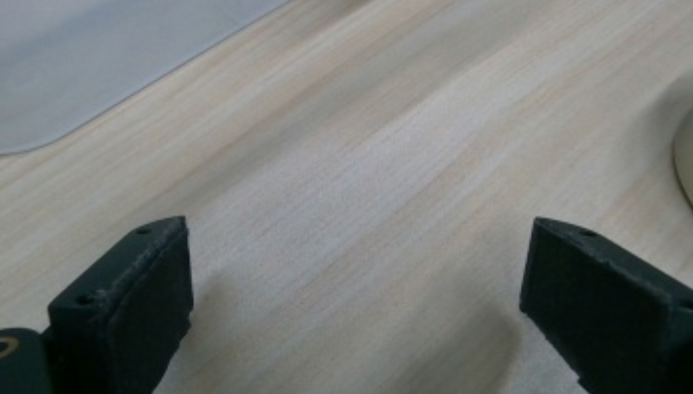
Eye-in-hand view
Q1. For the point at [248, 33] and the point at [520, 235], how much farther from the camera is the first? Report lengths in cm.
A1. 2.8 centimetres

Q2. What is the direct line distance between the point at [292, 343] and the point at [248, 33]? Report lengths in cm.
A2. 10.3 centimetres

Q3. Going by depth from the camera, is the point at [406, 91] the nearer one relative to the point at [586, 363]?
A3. no

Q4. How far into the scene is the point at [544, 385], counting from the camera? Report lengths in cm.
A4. 10.3 centimetres

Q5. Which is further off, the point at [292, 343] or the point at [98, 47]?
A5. the point at [98, 47]

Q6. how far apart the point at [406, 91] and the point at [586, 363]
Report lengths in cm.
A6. 9.1 centimetres

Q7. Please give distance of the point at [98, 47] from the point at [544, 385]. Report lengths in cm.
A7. 16.4 centimetres

